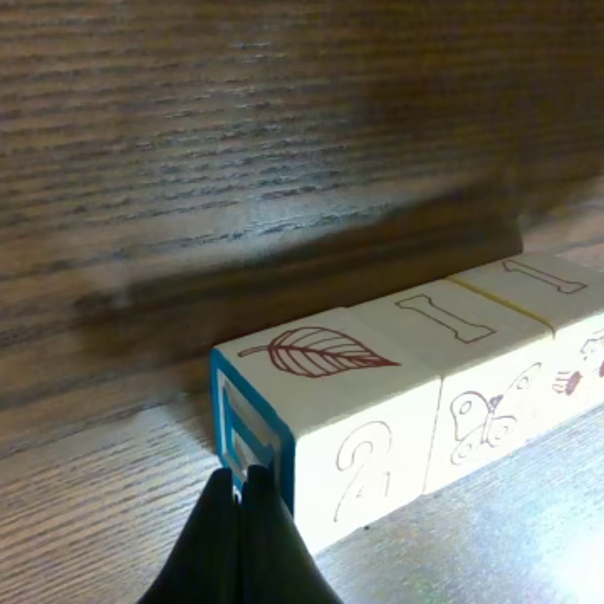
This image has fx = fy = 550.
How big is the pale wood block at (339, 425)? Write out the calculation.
Physical size ≈ 4.3 cm
Endpoints: (224, 461), (436, 396)
Size in the image = √((436 - 224)² + (461 - 396)²) = 222 px
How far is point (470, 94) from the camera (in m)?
0.11
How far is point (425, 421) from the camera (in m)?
0.10
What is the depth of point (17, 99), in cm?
7.4
